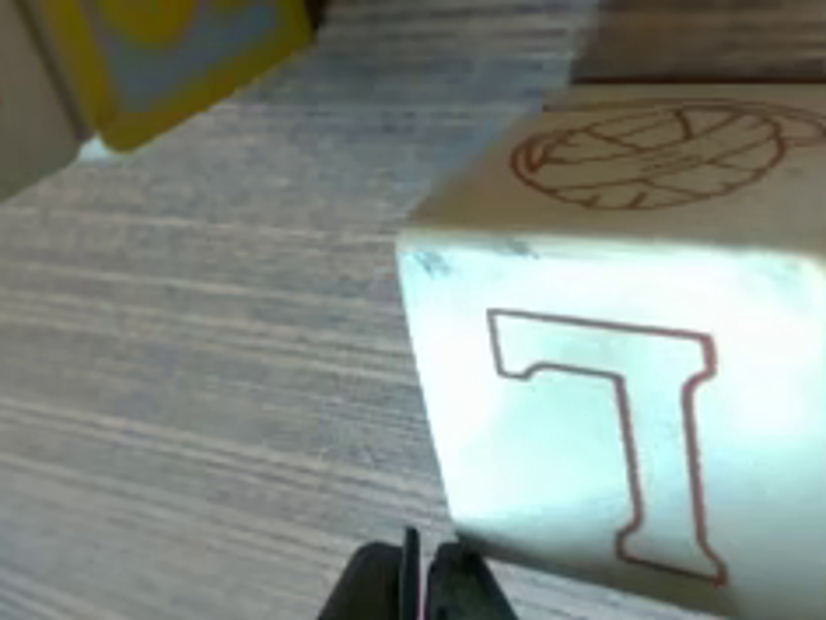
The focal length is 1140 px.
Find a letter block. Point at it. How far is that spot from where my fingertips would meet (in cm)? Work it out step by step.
Where the fingertips would meet: pixel (417, 596), depth ≈ 9.5 cm
Letter block: pixel (659, 267), depth ≈ 6.9 cm
Ahead = object depth - fingertip depth = 6.9 - 9.5 = -2.6 cm
Right of the fingertips ≈ 1.5 cm
Down from the fingertips ≈ -2.9 cm
Distance = sqrt(ahead^2 + right^2 + down^2) = sqrt((-2.6)^2 + 1.5^2 + (-2.9)^2) = 4.2 cm
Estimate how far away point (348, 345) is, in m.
0.13
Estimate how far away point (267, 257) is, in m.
0.13
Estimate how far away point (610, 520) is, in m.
0.08
